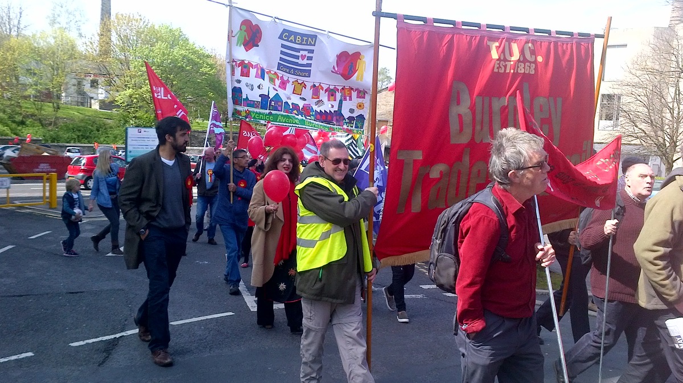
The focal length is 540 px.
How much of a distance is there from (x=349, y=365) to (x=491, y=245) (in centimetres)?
140

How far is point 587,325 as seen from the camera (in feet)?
15.9

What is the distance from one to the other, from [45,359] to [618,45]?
3755 centimetres

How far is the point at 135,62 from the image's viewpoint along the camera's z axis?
4275cm

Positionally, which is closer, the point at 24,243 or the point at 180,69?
the point at 24,243

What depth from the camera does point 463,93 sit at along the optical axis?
386cm

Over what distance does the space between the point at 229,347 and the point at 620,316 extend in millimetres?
3213

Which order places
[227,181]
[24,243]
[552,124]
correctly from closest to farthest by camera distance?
[552,124] → [227,181] → [24,243]

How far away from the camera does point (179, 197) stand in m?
4.59

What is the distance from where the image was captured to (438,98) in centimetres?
376

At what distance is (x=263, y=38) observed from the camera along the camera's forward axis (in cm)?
655

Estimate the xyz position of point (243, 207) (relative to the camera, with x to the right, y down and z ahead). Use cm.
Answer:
(-125, 21, 691)

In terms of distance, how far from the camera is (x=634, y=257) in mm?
3830

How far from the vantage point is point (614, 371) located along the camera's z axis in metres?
4.66

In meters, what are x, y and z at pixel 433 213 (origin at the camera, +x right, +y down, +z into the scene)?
(0.66, 0.16, 3.93)

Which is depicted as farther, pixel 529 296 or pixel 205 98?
pixel 205 98

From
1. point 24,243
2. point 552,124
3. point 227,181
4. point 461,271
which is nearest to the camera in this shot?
point 461,271

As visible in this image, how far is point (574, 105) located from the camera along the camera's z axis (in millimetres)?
4332

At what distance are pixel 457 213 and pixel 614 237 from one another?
184cm

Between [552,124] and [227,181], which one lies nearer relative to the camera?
[552,124]

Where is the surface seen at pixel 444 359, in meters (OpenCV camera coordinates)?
(0.92, 1.50, 4.84)

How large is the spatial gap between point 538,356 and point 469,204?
2.90ft

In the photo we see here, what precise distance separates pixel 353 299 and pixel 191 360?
1.86 metres
